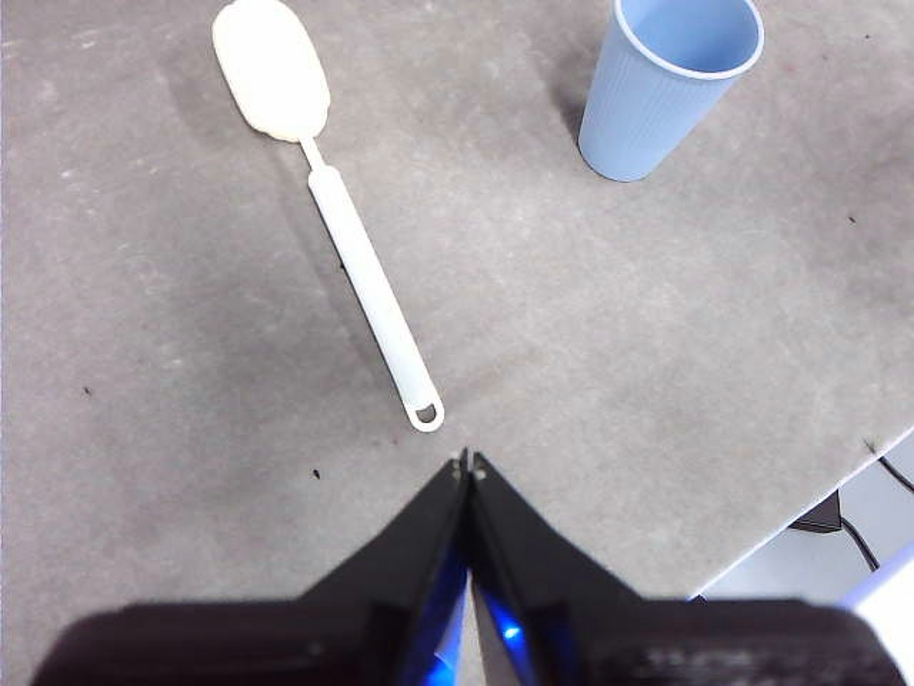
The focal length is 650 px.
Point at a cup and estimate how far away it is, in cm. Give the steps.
Position in the image: (643, 100)
Edges: (596, 67), (717, 99)
Size in pixels = sqrt((717 - 596)^2 + (99 - 67)^2) = 125 px
True size ≈ 6.9 cm
Depth = focal length * true size / size in pixels = 650 * 6.9 / 125 = 35.9 cm
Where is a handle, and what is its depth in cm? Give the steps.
Position in the image: (417, 392)
Edges: (317, 165), (433, 429)
Size in pixels = sqrt((433 - 317)^2 + (429 - 165)^2) = 288 px
True size ≈ 16.8 cm
Depth = focal length * true size / size in pixels = 650 * 16.8 / 288 = 37.9 cm
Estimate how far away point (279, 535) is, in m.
0.321
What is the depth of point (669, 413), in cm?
37.5
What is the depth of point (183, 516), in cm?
31.7
